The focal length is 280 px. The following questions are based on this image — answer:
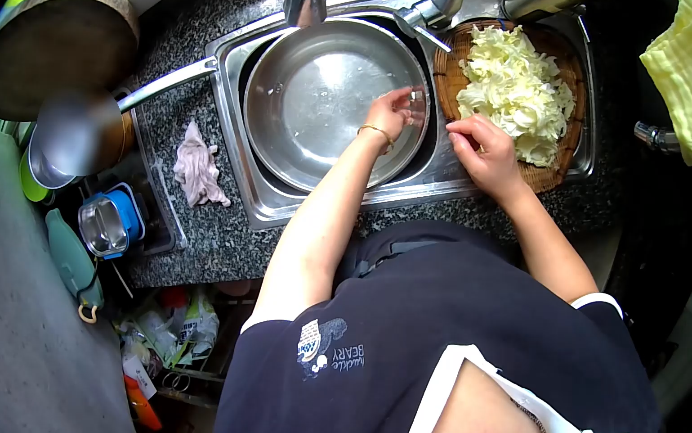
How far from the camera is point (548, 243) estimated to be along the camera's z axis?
0.927 feet

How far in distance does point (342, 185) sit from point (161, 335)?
1.128 meters

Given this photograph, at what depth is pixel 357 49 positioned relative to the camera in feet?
1.394

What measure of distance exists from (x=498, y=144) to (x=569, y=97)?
0.280 metres

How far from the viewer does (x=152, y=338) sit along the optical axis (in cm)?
89.0

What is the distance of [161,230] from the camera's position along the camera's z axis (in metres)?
0.540

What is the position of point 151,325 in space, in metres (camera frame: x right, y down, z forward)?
(-0.846, 0.439, 0.906)

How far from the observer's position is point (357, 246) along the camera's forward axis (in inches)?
17.07

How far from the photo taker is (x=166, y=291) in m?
1.063

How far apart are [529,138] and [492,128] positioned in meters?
0.168

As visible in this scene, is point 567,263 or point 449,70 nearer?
point 567,263

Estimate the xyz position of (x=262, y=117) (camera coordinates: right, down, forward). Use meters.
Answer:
(-0.162, -0.192, 0.495)

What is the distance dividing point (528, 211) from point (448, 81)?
0.779 feet

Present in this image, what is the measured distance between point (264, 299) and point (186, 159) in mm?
325

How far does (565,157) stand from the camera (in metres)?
0.381

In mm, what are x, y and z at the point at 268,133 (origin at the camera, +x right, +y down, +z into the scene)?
(-149, -160, 506)

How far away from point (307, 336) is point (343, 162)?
244 millimetres

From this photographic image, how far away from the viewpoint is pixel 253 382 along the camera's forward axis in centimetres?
17.5

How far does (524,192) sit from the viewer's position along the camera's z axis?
0.293 m
